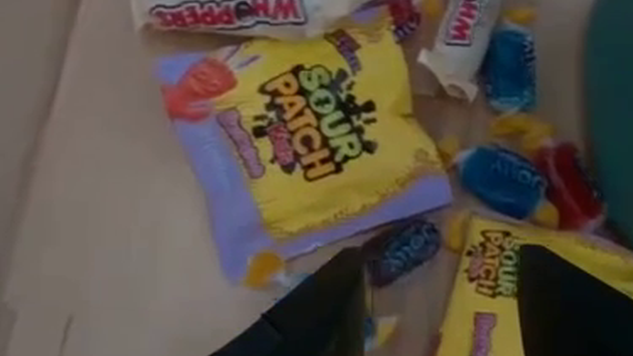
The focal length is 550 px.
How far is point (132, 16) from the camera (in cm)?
19.9
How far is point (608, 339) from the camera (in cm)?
6.8
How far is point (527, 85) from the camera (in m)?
0.207
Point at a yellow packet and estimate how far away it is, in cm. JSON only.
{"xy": [309, 147], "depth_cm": 18.2}
